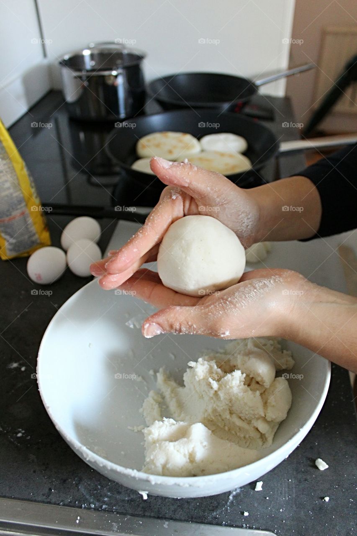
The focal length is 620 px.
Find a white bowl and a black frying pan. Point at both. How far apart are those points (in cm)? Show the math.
White bowl: at (119, 398), depth ≈ 63.8 cm
Black frying pan: at (194, 127), depth ≈ 108.5 cm
Gap in the image plane ≈ 39.2 cm
Depth gap = 108.5 − 63.8 = 44.7 cm
Distance = √(gap in the image plane² + depth gap²) = √(39.2² + 44.7²) = 59.5 cm
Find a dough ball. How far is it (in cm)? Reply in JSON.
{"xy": [199, 256], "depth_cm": 63.6}
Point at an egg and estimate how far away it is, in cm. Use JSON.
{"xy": [80, 231], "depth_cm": 82.6}
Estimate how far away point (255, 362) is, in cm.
60.4
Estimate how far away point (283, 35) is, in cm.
118.0
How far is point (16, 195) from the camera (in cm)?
78.1
